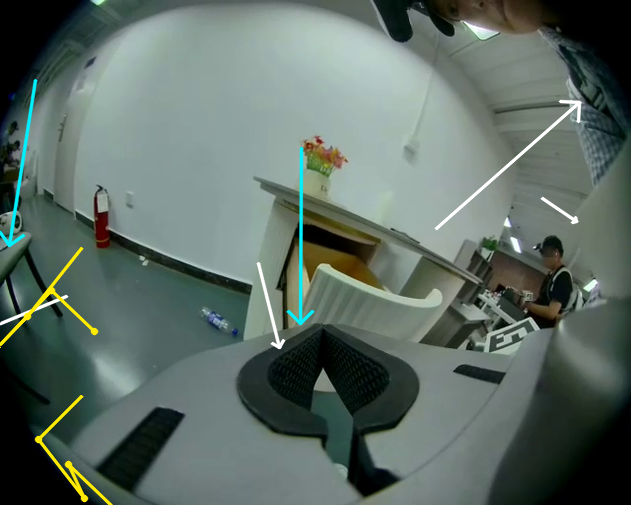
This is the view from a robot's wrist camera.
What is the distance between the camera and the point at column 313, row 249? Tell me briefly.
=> 0.417 meters, roughly.
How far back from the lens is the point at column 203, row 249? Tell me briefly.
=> About 0.823 meters from the camera.
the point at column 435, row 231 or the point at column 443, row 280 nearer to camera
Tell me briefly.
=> The point at column 443, row 280 is closer to the camera.
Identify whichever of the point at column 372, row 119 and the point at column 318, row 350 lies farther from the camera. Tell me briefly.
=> It's the point at column 372, row 119.
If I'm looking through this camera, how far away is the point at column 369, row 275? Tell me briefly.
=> 0.394 meters.
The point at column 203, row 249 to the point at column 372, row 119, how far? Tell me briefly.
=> About 1.310 meters, straight-line.
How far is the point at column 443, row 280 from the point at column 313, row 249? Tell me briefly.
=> approx 0.693 meters
